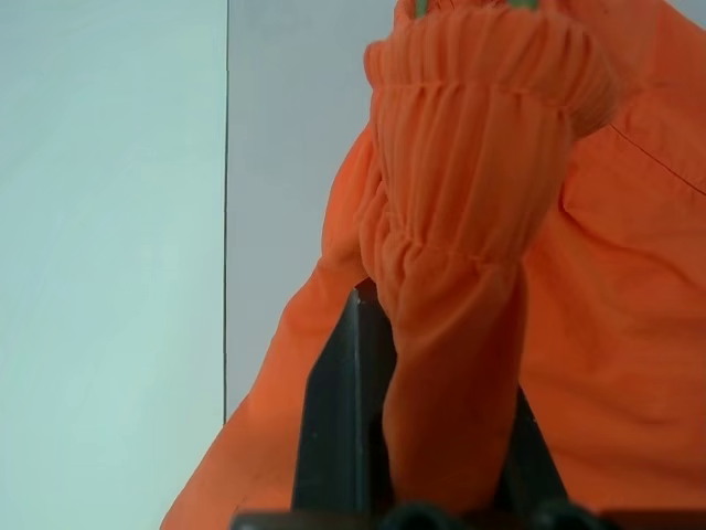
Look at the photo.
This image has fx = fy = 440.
(1) How much farther from the viewer is the spot at pixel 256,232 than the spot at pixel 417,95 in centimeters? Leave out the unit.
Solution: 25.3
(2) The spot at pixel 139,228 is how far from the camera in centimeters? Leave out the unit.
Solution: 36.1
(3) Depth of the spot at pixel 413,228 from the viewer in centimeters? Leave out the unit.
Solution: 6.4
